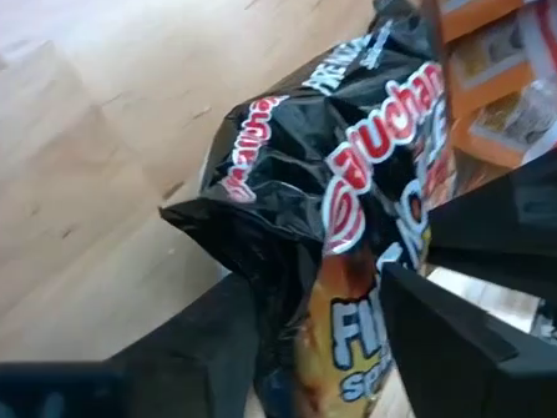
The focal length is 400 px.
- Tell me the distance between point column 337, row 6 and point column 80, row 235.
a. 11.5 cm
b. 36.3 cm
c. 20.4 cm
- a. 11.5 cm
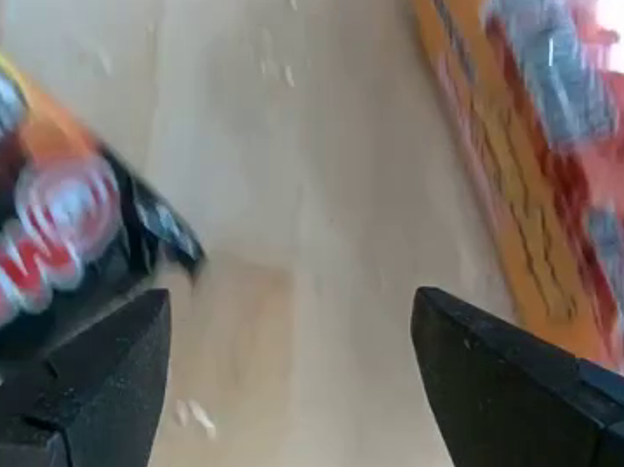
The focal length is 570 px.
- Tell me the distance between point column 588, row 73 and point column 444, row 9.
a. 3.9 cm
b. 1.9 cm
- a. 3.9 cm
